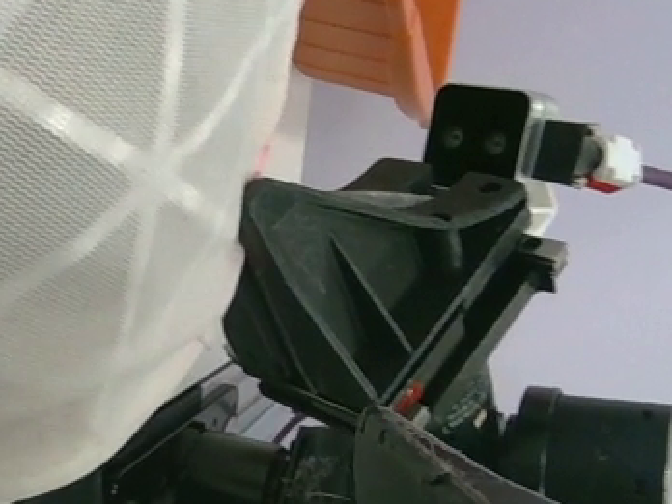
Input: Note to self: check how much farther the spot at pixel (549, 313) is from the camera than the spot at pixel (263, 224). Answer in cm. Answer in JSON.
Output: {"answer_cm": 51.1}
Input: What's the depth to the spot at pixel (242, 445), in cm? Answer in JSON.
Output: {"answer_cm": 47.5}
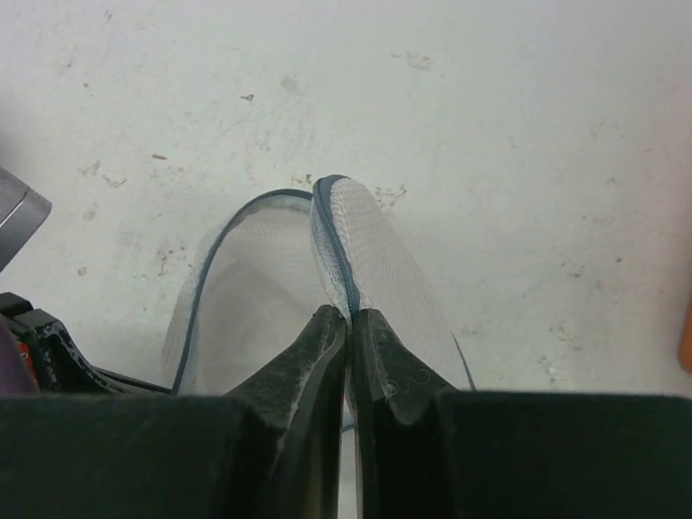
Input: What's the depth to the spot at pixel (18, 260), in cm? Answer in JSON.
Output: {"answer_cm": 36.6}
